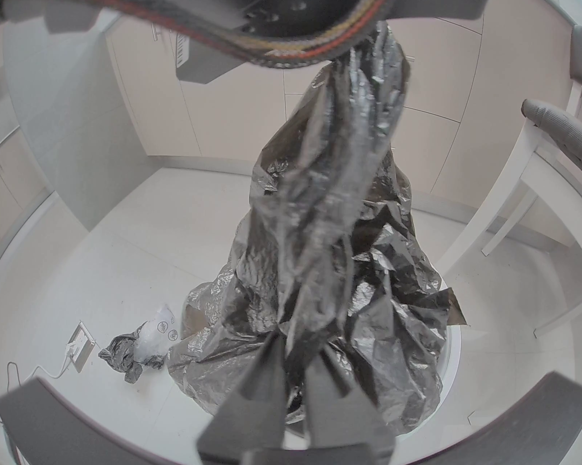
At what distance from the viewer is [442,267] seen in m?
0.292

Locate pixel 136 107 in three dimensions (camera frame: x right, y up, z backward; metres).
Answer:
(-0.680, 0.545, -0.574)

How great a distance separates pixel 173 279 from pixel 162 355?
0.208m

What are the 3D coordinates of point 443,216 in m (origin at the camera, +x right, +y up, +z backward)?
(0.552, 0.058, -0.564)

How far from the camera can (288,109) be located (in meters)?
0.456

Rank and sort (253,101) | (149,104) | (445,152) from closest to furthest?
(445,152), (253,101), (149,104)

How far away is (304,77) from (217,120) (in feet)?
1.070

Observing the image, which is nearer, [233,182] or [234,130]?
[234,130]

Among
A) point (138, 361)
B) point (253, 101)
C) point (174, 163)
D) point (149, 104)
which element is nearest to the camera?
point (138, 361)

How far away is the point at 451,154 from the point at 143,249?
3.167 feet

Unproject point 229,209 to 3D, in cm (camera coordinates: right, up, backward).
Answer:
(-21.4, 8.1, -63.2)

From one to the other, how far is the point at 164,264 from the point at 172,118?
549 millimetres

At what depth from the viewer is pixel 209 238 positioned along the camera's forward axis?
54.8 centimetres

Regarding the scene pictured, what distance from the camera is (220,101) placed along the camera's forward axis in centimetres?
48.9

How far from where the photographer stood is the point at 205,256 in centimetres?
50.2

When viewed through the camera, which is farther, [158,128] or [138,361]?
[158,128]

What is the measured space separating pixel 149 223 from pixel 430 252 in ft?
3.164

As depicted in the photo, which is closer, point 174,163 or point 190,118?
point 190,118

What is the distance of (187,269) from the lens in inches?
18.69

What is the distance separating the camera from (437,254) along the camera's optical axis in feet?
1.546

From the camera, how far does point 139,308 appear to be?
1.291ft

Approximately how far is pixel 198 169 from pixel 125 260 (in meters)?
0.537

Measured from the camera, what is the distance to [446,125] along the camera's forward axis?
33.3 centimetres
